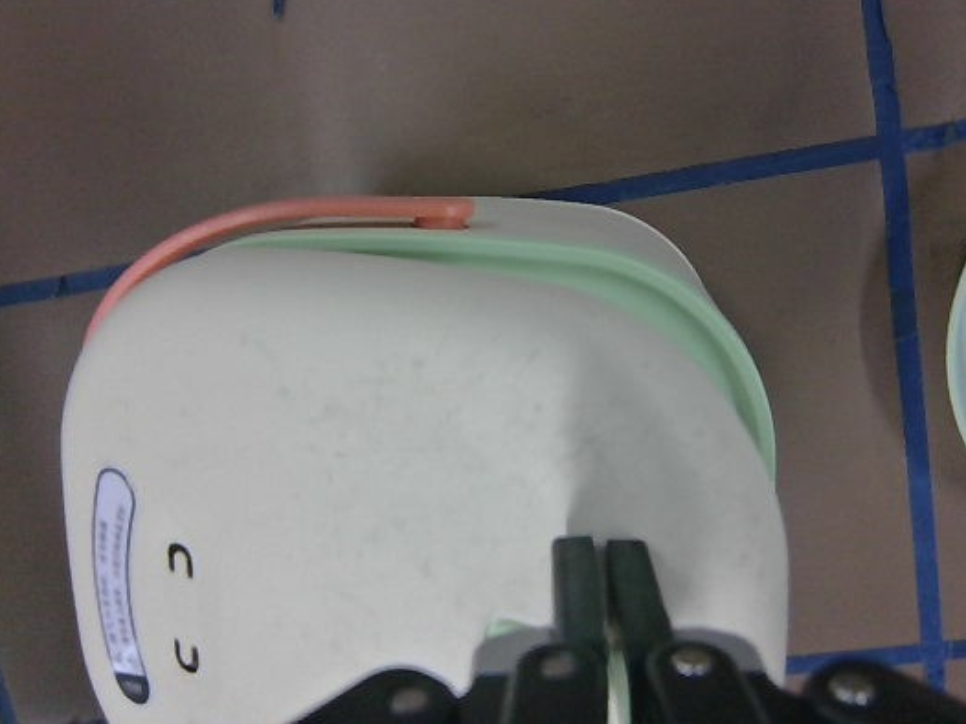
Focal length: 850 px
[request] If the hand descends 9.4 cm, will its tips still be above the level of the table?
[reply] yes
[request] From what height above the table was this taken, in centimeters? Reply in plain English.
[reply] The lens's height over the table is 37.3 cm.
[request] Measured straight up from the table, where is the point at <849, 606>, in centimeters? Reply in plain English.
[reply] Relative to the table, the height of the point at <849, 606> is 0.0 cm.
